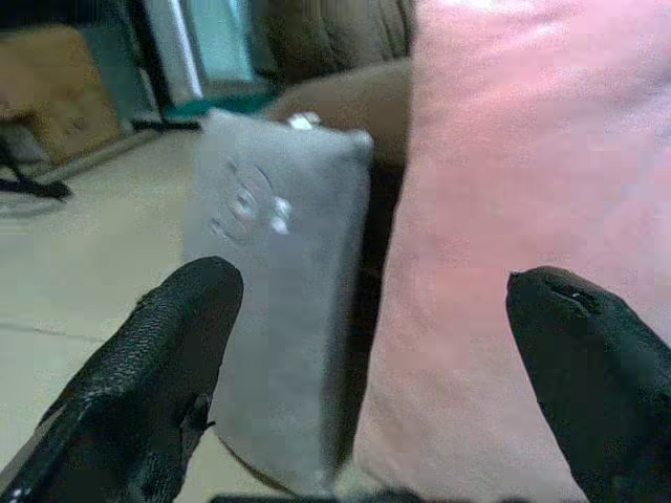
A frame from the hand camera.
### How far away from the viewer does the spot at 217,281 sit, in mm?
About 88mm.

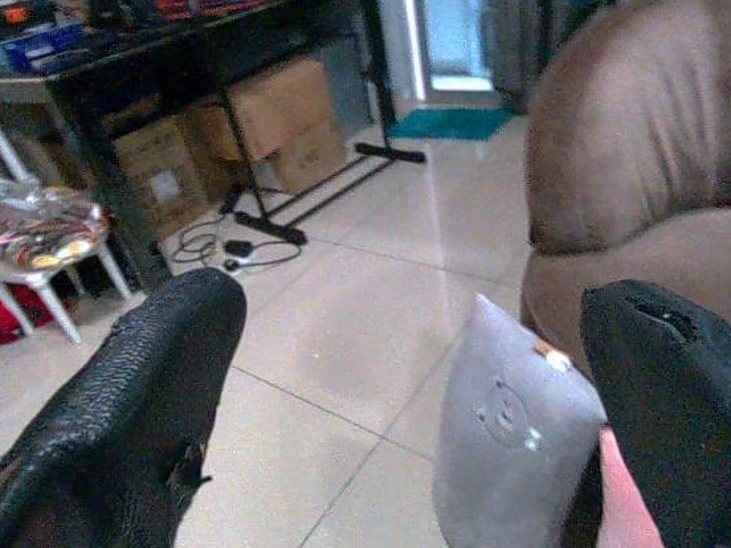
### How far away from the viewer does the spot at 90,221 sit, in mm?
About 1484mm.

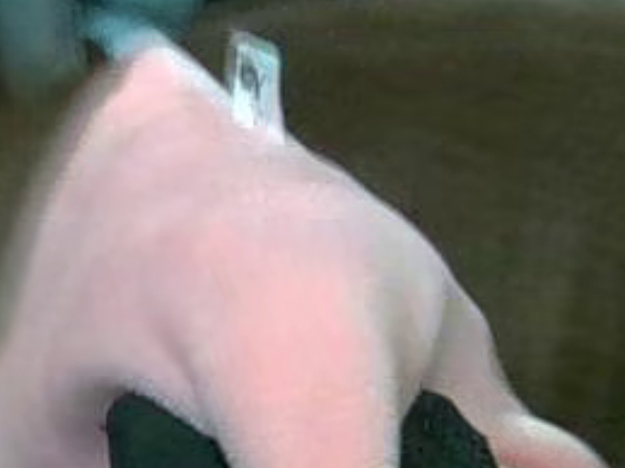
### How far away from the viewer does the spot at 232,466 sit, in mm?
About 67mm.

